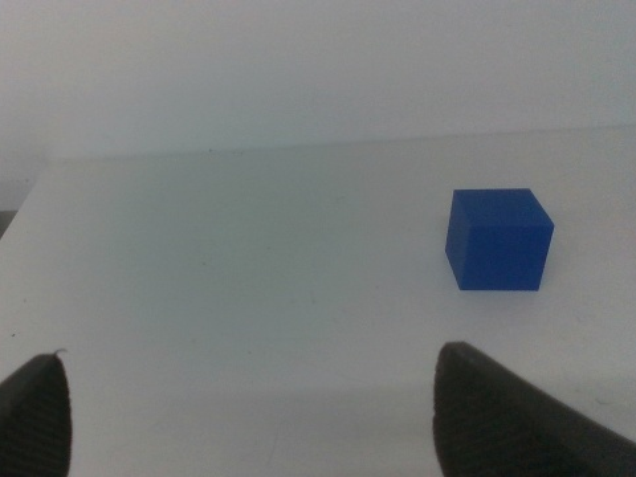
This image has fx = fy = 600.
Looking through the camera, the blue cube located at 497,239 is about 38.6 centimetres away.
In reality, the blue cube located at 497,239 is 6.7 centimetres wide.
